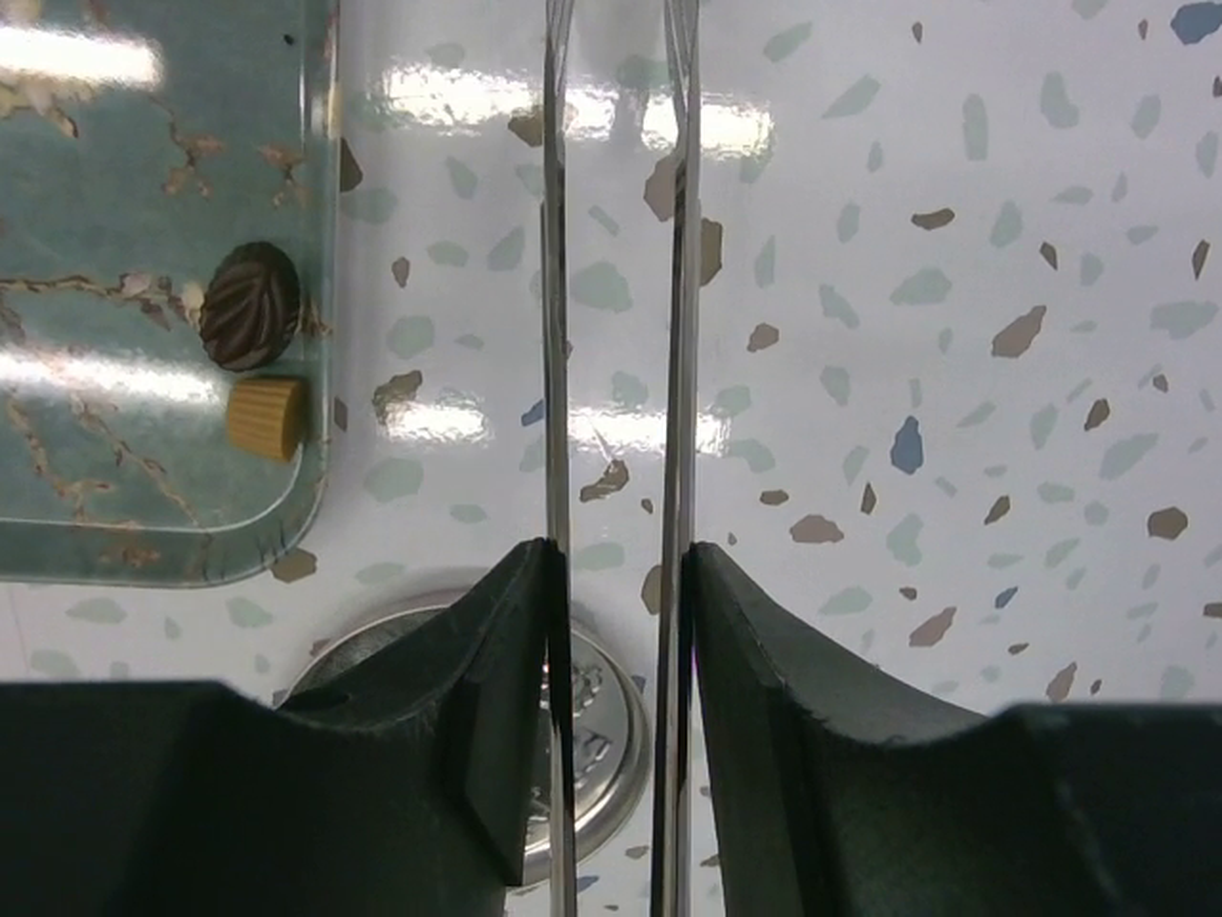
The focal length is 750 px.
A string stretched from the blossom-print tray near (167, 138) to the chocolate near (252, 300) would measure 5 cm.
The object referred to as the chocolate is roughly 4 cm long.
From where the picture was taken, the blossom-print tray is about 19 cm away.
